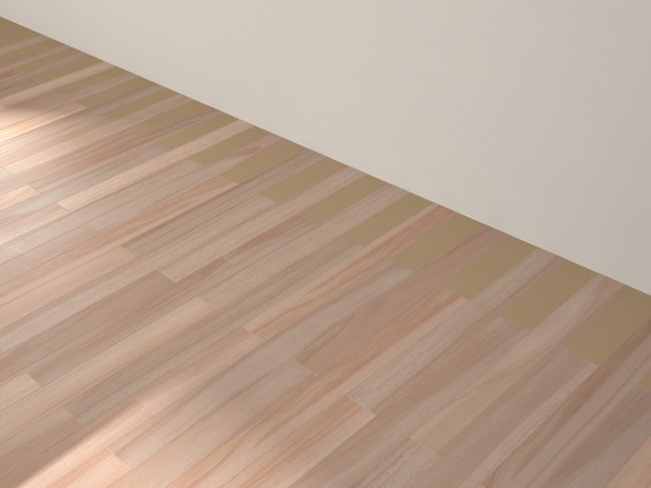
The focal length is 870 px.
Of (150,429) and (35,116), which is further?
(35,116)

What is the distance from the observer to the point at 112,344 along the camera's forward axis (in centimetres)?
203

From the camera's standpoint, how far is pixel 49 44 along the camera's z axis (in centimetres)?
370

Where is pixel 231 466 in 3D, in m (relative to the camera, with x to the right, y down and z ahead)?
(-0.18, 0.42, 1.70)

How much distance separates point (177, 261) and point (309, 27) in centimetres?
78

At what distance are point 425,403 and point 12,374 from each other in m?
0.91

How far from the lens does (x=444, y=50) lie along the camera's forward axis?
7.05 ft

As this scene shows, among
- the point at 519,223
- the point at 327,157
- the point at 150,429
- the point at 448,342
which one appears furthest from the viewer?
the point at 327,157

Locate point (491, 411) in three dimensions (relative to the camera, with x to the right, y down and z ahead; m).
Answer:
(0.33, 0.33, 1.77)

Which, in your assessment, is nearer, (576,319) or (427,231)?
(576,319)

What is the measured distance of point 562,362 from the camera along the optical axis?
187 centimetres

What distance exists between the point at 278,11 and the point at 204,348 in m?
1.09

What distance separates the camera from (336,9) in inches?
93.1

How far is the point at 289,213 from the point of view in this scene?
2.44 metres

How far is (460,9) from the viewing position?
205 cm

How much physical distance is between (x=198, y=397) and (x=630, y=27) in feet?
3.87

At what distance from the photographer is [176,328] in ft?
6.75

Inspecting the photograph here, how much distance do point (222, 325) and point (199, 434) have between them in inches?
13.2

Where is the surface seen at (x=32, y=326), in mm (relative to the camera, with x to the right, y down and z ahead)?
(-693, 194, 2101)

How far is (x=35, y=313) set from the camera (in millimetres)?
2142

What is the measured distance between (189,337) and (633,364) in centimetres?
98

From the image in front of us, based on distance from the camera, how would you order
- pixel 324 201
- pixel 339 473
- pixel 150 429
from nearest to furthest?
pixel 339 473
pixel 150 429
pixel 324 201

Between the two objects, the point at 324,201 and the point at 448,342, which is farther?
the point at 324,201
